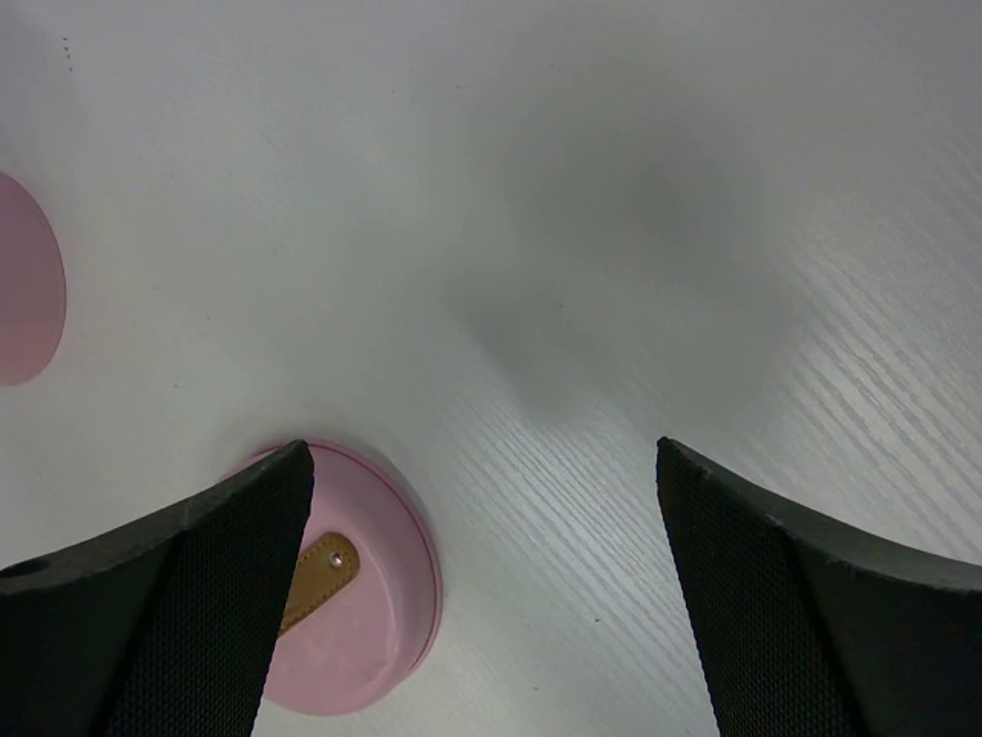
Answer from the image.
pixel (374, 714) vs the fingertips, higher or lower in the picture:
lower
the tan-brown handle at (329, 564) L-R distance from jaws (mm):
left by 55
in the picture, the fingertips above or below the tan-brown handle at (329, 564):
above
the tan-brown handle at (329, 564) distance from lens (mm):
213
